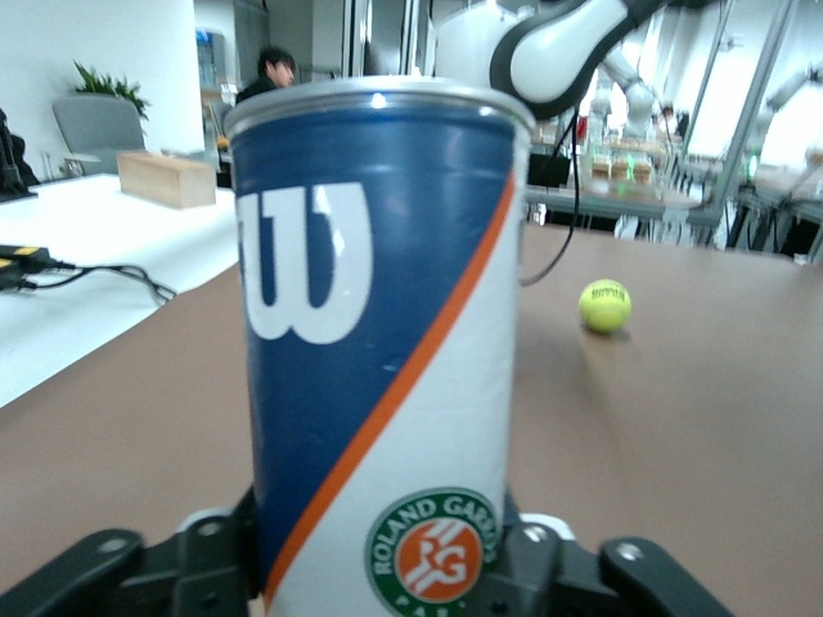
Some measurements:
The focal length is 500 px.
To face the can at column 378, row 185 head-on, the arm should shift in its camera frame up.
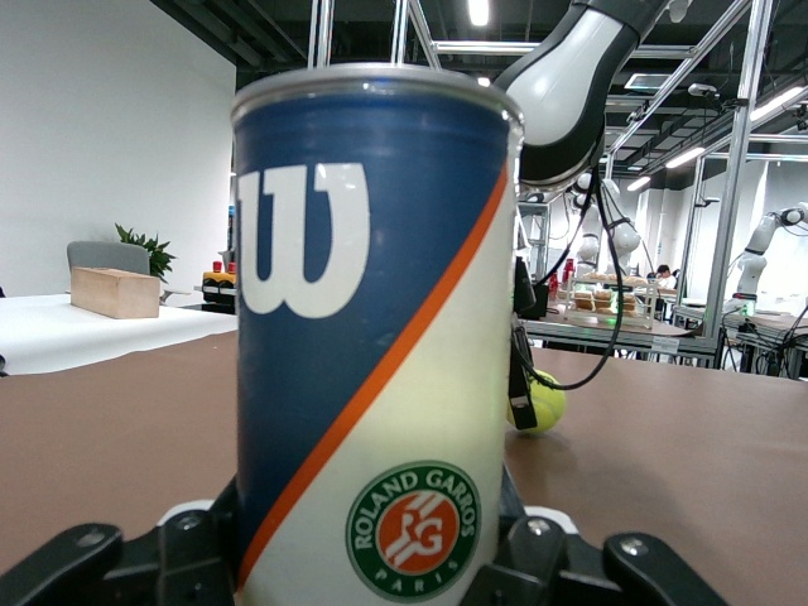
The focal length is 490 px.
To face the can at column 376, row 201 head-on, the arm should shift in its camera frame up.
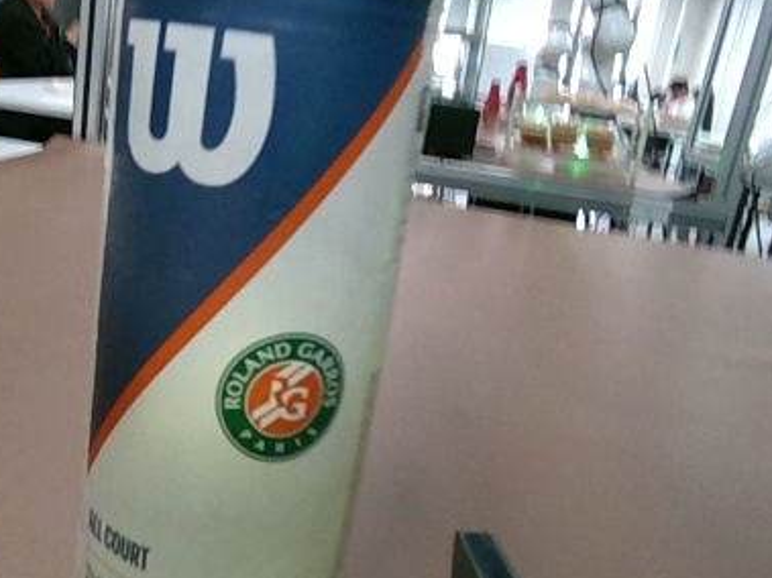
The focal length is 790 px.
To face the can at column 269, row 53 head-on, the arm should shift in its camera frame up.
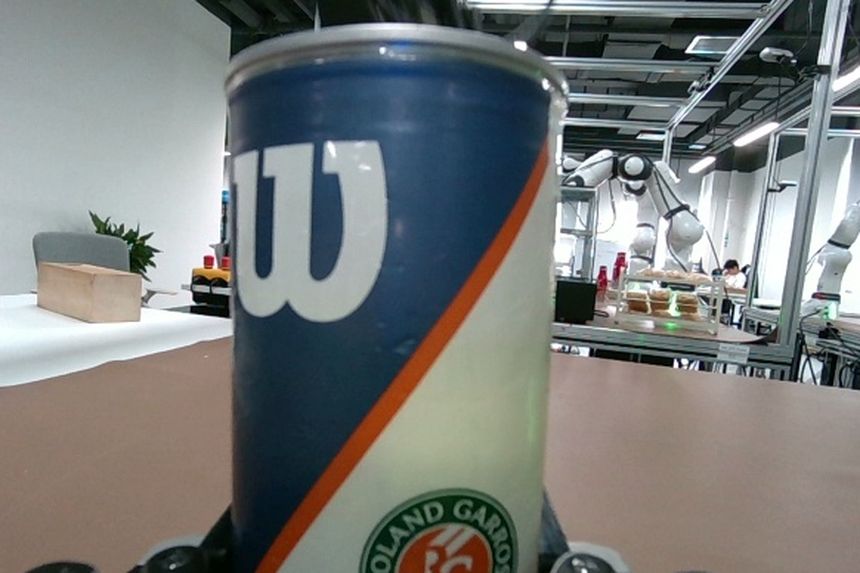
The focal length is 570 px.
To face the can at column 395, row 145 head-on, the arm should shift in its camera frame up.
